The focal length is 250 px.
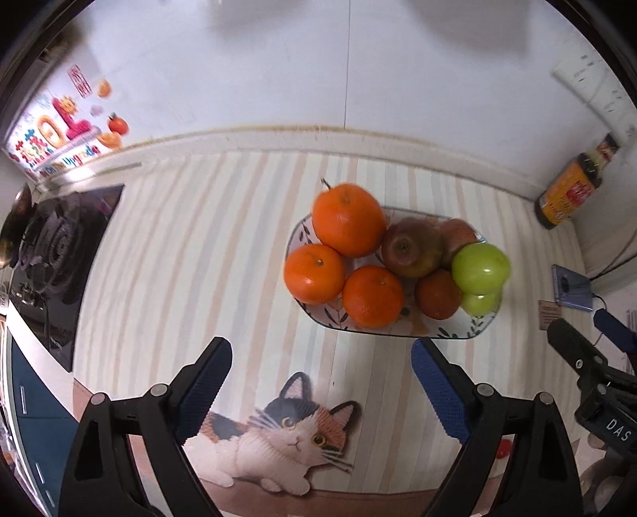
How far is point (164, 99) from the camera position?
265 millimetres

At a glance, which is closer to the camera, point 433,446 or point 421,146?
point 433,446

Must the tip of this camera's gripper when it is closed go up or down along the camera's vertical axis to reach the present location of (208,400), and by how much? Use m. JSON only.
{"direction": "down", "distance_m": 0.017}

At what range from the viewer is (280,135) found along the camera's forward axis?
343 millimetres

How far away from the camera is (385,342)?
0.268 meters

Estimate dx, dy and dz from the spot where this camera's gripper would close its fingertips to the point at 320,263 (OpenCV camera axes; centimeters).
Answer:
(0.0, -4.1, 10.3)

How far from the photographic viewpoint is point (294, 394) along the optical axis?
0.250 metres

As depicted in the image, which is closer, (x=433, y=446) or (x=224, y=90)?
(x=433, y=446)

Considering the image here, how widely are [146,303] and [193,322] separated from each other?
9.3cm

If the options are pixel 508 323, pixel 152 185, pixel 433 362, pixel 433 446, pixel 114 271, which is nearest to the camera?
pixel 433 362

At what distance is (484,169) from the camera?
323 mm

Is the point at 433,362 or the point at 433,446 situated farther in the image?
the point at 433,446

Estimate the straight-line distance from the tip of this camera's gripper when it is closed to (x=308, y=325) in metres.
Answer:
0.151

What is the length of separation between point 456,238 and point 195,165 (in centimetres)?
43.3

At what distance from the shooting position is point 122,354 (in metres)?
0.262

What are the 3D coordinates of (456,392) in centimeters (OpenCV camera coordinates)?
(4.7, 4.3, 6.8)

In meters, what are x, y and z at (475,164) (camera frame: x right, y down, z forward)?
(0.258, -0.177, 0.319)

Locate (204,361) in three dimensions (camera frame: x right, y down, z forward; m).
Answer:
(-0.047, 0.037, 0.086)

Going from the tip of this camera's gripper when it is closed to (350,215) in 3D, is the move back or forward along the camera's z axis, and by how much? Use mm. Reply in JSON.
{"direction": "forward", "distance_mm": 104}

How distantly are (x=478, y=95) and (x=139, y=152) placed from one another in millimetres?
615

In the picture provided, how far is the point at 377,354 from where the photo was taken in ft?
0.866

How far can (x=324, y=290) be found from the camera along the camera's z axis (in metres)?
0.234

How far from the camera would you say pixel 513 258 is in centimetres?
30.0

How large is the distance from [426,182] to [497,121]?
16.1 centimetres

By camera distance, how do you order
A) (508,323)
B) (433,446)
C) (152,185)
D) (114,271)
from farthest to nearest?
(152,185), (114,271), (508,323), (433,446)

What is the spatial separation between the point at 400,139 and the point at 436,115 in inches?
2.88

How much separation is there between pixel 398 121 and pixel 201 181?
330 mm
